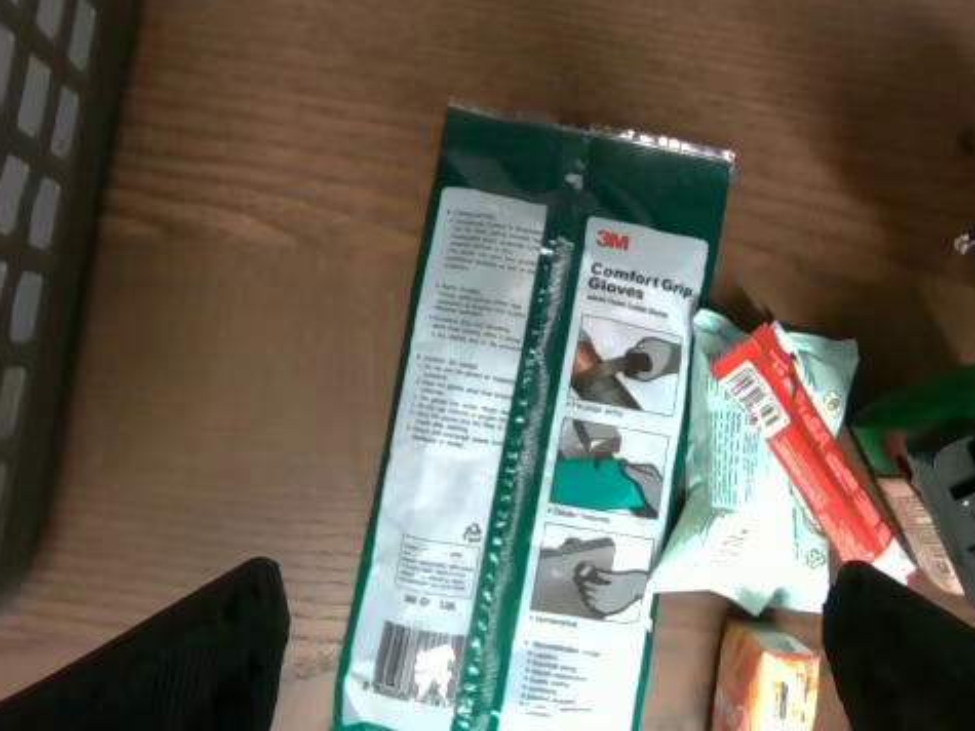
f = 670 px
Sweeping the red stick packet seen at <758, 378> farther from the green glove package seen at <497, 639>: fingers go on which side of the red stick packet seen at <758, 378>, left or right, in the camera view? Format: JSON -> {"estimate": "left"}
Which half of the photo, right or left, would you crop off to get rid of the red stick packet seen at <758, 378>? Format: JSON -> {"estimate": "right"}
